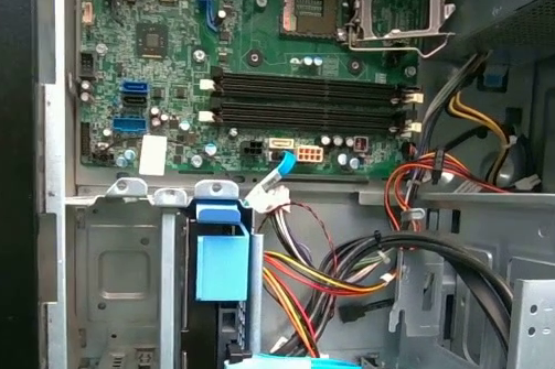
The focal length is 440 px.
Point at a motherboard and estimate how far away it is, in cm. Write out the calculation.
Position in the image: (216, 68)
Opposite edges: (79, 70), (416, 70)
Size in pixels = 416 - 79 = 337 px
True size ≈ 24.3 cm
Depth = focal length * true size / size in pixels = 440 * 24.3 / 337 = 31.7 cm
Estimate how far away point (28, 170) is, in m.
0.146
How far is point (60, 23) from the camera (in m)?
0.151
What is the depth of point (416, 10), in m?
0.319
